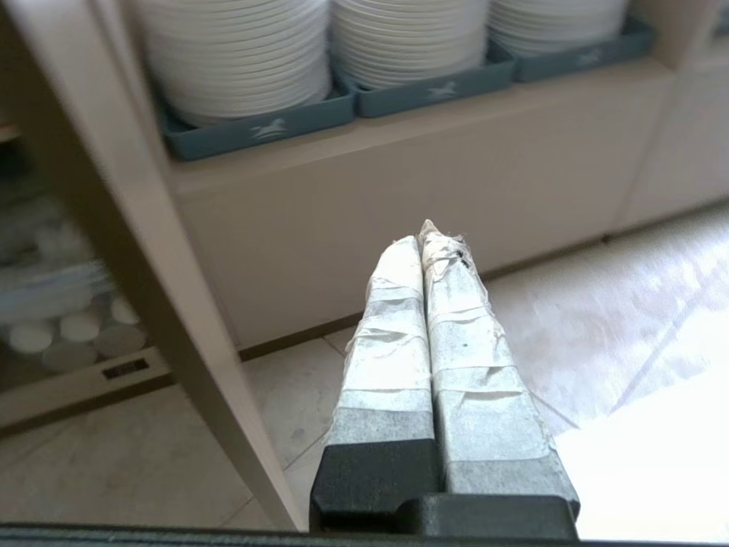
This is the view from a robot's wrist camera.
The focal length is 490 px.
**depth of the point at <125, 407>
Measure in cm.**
91.5 centimeters.

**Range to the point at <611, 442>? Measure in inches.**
About 32.4 inches.

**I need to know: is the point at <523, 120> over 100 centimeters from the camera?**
no

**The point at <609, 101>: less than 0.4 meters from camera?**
no

